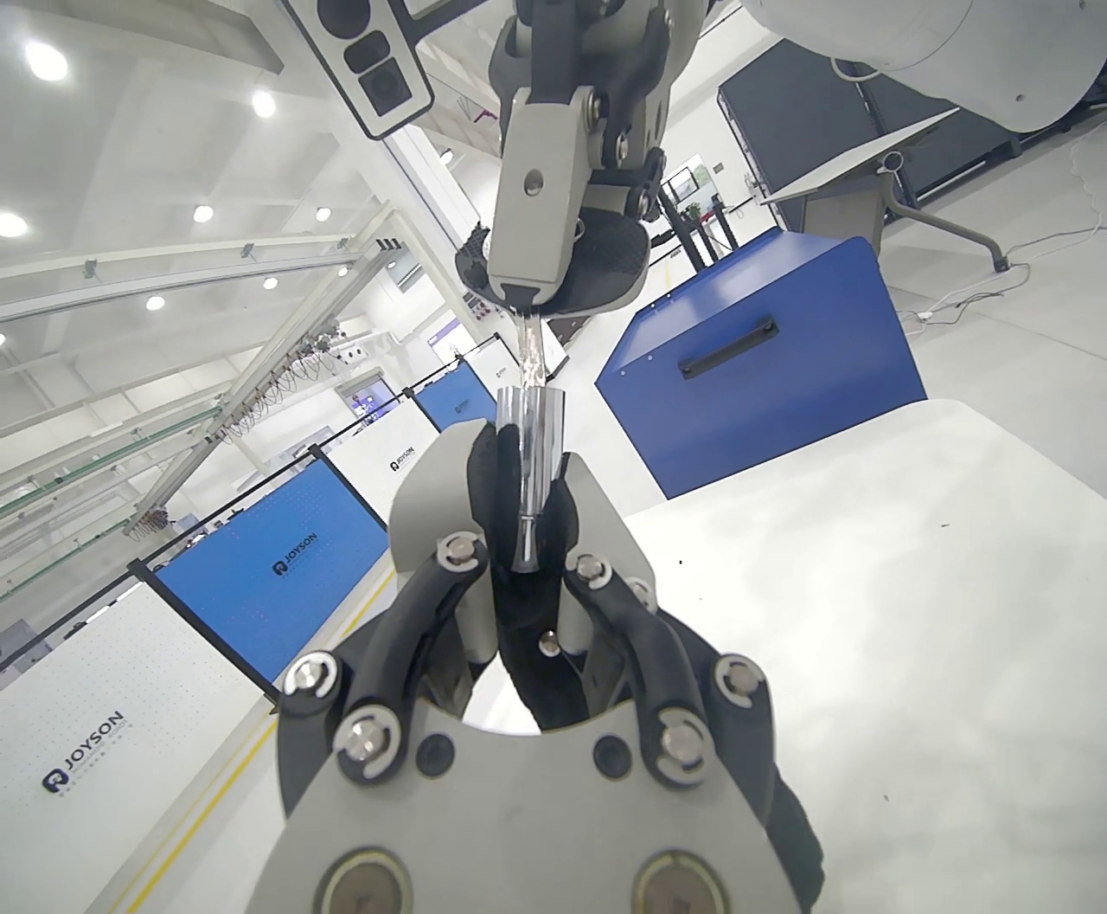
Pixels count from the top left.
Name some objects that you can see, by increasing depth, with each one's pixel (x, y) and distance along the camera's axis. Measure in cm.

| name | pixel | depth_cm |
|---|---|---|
| blue metal box | [789, 342] | 57.2 |
| white folding table | [849, 195] | 191.3 |
| blue partition panel | [265, 582] | 274.0 |
| black panel | [793, 114] | 285.0 |
| ceiling light | [263, 103] | 339.0 |
| white partition panel | [376, 460] | 386.1 |
| blue partition panel | [458, 395] | 523.2 |
| white partition panel | [493, 364] | 619.2 |

